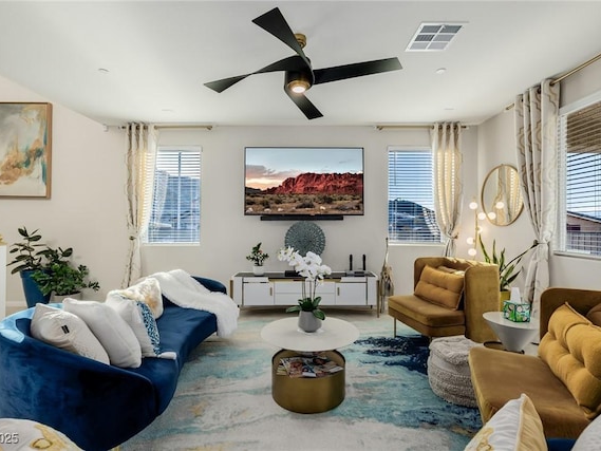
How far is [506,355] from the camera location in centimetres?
192

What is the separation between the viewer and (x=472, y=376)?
1778 mm

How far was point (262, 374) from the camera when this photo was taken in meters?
2.56

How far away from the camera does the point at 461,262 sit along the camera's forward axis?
3.34 metres

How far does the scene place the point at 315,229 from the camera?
14.9ft

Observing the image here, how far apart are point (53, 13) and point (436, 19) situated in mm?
2680

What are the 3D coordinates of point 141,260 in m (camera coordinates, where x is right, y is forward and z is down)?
(-2.36, 4.58, 0.52)

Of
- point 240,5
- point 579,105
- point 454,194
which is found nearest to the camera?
point 240,5

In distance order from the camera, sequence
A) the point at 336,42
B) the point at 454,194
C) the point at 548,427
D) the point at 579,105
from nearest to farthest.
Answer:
the point at 548,427 → the point at 336,42 → the point at 579,105 → the point at 454,194

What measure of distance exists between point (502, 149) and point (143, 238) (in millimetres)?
5150

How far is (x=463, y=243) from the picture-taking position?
184 inches

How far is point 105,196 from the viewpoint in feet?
15.1

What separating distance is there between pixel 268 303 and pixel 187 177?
7.42 ft

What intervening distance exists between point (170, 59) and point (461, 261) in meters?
3.46

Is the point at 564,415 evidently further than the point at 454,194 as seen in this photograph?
No

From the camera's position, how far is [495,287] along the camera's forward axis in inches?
114

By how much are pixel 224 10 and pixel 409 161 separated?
3.47 meters

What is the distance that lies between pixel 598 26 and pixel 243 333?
411cm

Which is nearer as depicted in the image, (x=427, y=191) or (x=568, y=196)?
(x=568, y=196)

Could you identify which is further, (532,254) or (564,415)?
(532,254)

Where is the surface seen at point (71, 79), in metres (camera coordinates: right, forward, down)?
(-2.31, 3.11, -1.46)

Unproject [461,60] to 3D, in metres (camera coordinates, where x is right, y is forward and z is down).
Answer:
(1.42, 2.78, -1.45)

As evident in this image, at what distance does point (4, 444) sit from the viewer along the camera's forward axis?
2.01 feet
